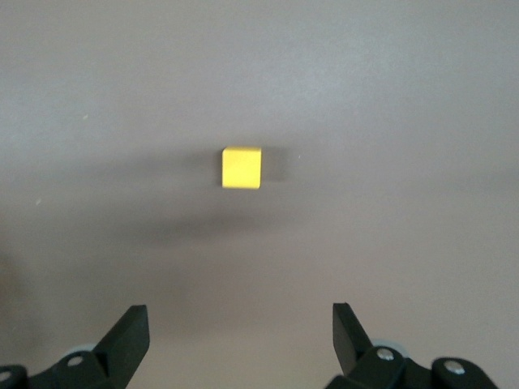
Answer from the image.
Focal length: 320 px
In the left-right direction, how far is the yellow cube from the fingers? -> left by 15 millimetres
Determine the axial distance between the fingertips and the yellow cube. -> 266 millimetres
